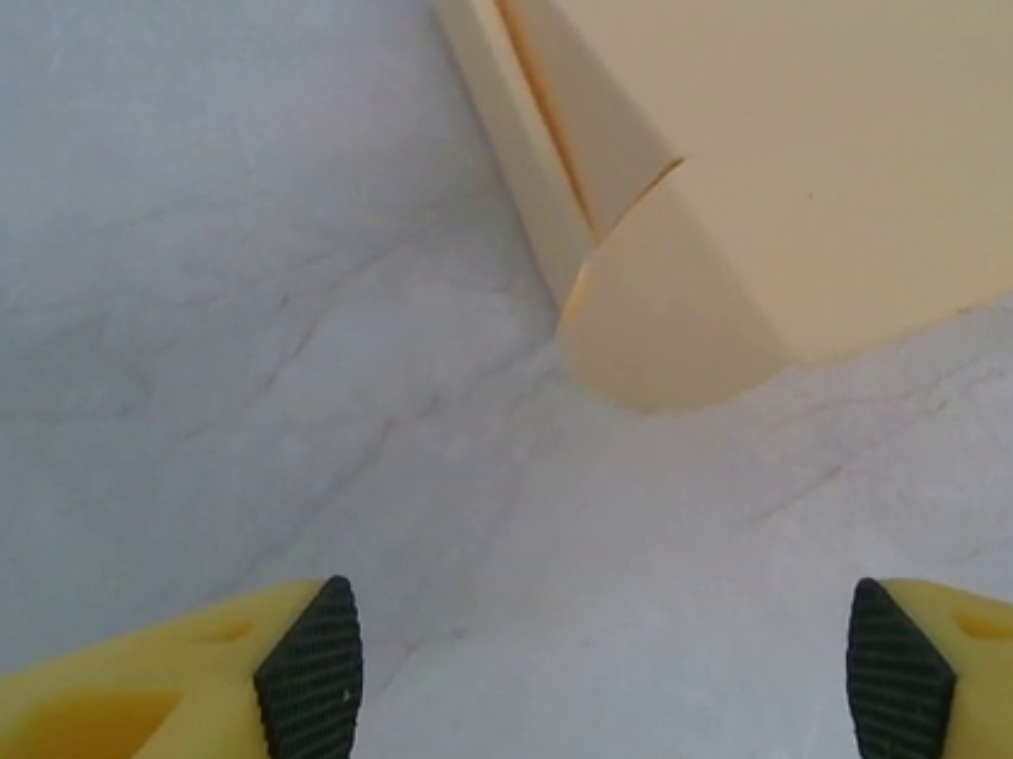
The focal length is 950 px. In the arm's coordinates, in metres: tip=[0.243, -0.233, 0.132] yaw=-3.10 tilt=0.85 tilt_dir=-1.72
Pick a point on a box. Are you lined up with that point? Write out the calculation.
Box: at (900, 100)
Going straight down, the gripper lands at: (482, 637)
Gap right in the image ≈ 0.057 m
Gap up in the image ≈ 0.082 m
Image right, in the arm's axes = (cos(yaw), sin(yaw)) = (cos(-3.10), sin(-3.10)) = (-0.999, -0.042)
Image up, in the arm's axes = (-sin(yaw), cos(yaw)) = (0.042, -0.999)
Move = gap right × image right + gap up × image up = 0.057 × (-0.999, -0.042) + 0.082 × (0.042, -0.999) = (-0.053, -0.084) m
Goal = tip + move = (0.243, -0.233) + (-0.053, -0.084) = (0.190, -0.317) m
Length of the move = √((-0.053)² + (-0.084)²) = 0.099 m
Lined up (within 0.02 m)? 0.099 ≥ 0.02, so no
